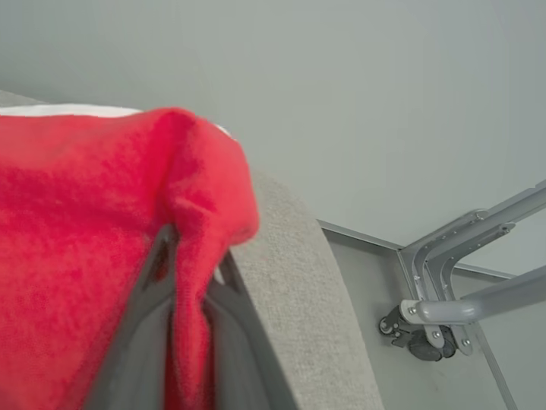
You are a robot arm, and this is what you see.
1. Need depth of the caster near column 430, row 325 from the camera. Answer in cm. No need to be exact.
Roughly 74 cm from the viewpoint.
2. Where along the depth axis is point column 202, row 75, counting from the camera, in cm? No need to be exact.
It's about 45 cm away.
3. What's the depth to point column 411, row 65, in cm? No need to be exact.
50 cm.
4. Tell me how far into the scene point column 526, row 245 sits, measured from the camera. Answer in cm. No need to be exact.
Somewhere near 79 cm.
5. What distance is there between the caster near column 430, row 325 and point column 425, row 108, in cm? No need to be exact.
About 41 cm, straight-line.
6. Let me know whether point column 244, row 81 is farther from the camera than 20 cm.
Yes
